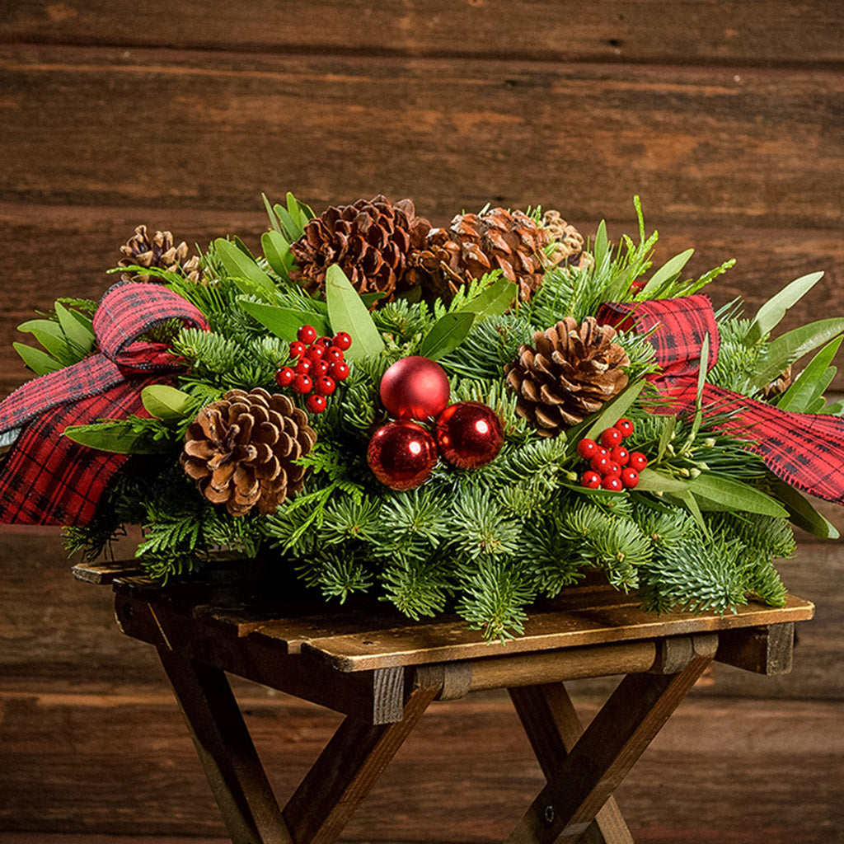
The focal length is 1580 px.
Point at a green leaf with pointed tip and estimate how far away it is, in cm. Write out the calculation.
Pixel: (114, 438)
Endpoints: (64, 429), (169, 447)
Span in the image = √((169 − 64)² + (447 − 429)²) = 107 px
True span ≈ 6.8 cm
Depth = focal length × true span / span in the image = 1580 × 6.8 / 107 = 100.4 cm
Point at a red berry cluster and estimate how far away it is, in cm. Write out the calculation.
Pixel: (316, 366)
Endpoints: (306, 405), (325, 337)
Span in the image = √((325 − 306)² + (405 − 337)²) = 71 px
True span ≈ 4.5 cm
Depth = focal length × true span / span in the image = 1580 × 4.5 / 71 = 100.1 cm
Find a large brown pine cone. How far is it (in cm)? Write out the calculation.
Pixel: (484, 251)
Endpoints: (411, 261), (550, 241)
Span in the image = √((550 − 411)² + (261 − 241)²) = 140 px
True span ≈ 10.0 cm
Depth = focal length × true span / span in the image = 1580 × 10.0 / 140 = 112.9 cm
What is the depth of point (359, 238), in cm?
111.8
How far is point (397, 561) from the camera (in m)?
1.02
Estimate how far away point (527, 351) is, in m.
1.01
